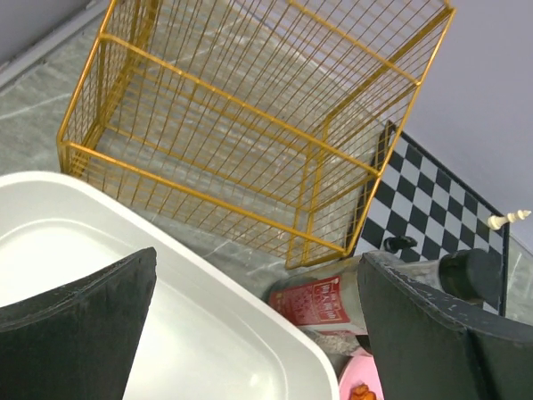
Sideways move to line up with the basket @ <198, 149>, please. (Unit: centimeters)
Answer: left by 8.4 centimeters
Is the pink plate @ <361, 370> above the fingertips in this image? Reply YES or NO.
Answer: NO
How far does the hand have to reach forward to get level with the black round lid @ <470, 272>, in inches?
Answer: 0.8 inches
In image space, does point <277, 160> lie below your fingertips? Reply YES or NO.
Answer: NO
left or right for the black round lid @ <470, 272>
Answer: right
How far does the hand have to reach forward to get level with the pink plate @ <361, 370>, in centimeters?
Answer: 4.4 centimeters
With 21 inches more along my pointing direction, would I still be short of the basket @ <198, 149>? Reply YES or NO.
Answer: NO
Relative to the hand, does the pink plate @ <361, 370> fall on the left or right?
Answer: right
